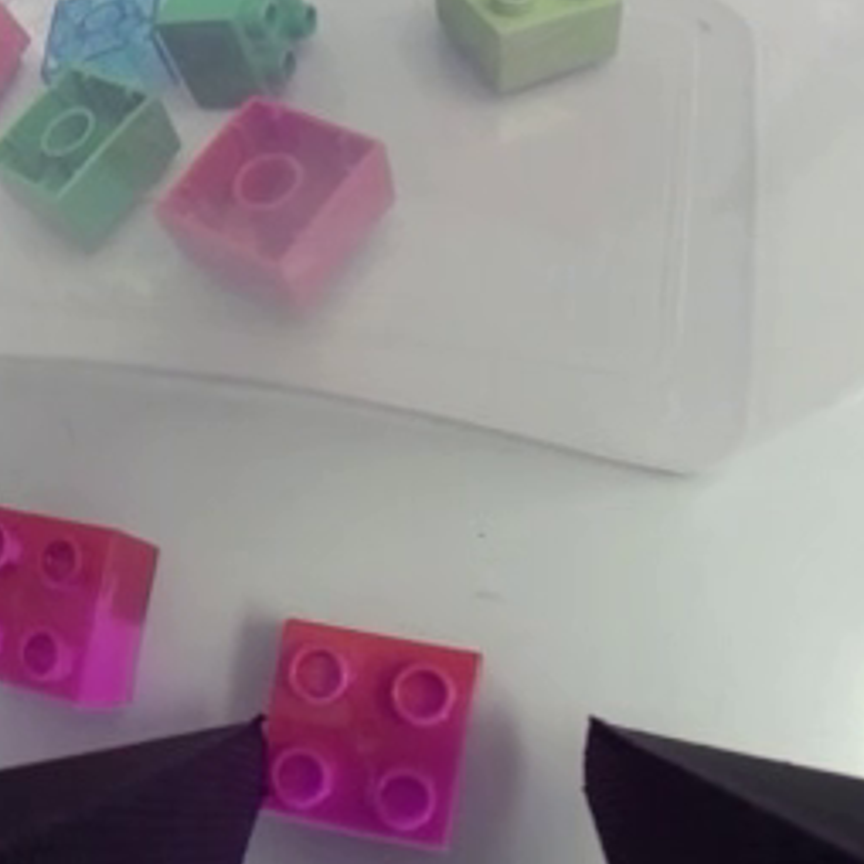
How wide does the red brick located at (372, 733) measure?
(a) 6.1cm
(b) 3.1cm

b

Please tell me the depth of the pink brick located at (52, 603) as seen from the camera.
(a) 3.2cm
(b) 6.3cm
(c) 12.3cm

c

